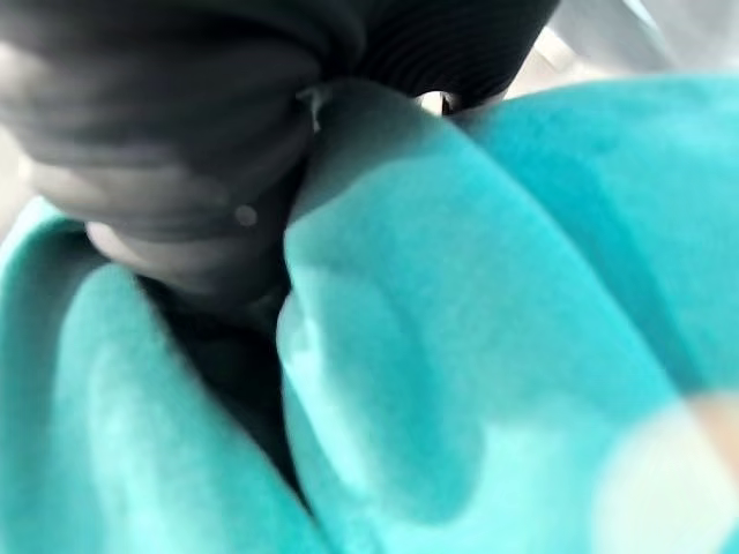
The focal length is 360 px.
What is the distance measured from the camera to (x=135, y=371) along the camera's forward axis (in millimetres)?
77

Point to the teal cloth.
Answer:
(484,324)

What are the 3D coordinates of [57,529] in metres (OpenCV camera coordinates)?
(-0.064, 0.051, 0.079)

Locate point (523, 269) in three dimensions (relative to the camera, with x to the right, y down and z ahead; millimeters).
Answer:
(30, -4, 63)

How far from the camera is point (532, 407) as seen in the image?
61 millimetres

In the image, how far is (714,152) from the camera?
66 millimetres

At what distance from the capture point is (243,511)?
0.226 ft

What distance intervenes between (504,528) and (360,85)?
3.32 inches

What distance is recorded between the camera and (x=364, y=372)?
6.4cm

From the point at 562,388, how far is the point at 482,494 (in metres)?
0.022

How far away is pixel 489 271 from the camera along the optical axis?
6.4cm

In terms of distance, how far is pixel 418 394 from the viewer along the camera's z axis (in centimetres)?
6.3

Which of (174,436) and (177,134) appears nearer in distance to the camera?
(177,134)

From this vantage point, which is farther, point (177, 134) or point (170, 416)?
point (170, 416)

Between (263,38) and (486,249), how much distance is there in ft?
0.153

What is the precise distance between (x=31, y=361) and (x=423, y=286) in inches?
3.48

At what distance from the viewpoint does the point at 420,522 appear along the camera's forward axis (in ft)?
0.207
